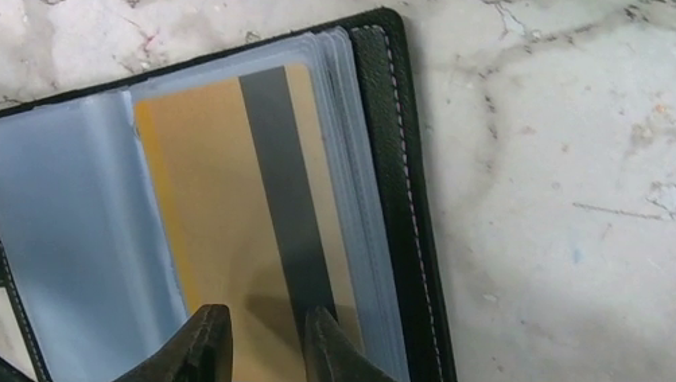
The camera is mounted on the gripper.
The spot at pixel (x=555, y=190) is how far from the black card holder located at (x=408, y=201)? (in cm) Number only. 3.2
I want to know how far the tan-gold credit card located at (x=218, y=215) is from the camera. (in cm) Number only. 15.3
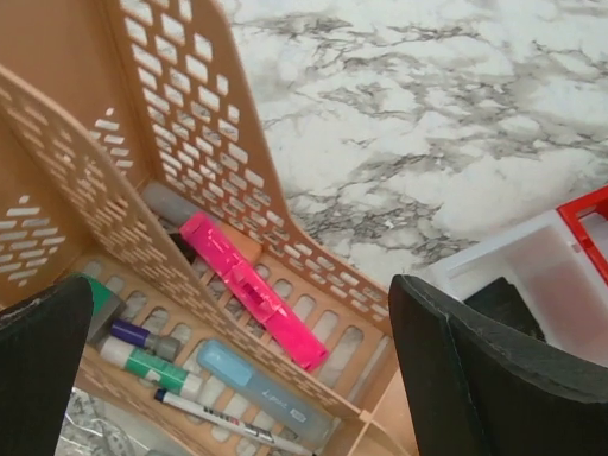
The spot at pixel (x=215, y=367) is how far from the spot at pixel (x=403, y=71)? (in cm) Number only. 35.6
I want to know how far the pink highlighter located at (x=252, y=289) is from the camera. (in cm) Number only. 41.8
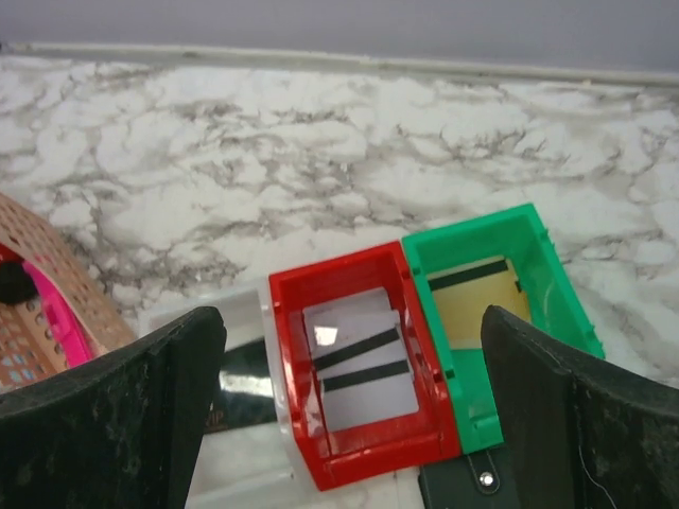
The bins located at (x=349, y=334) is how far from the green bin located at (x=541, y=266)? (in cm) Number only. 18.7
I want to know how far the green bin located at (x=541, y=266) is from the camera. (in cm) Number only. 38.1
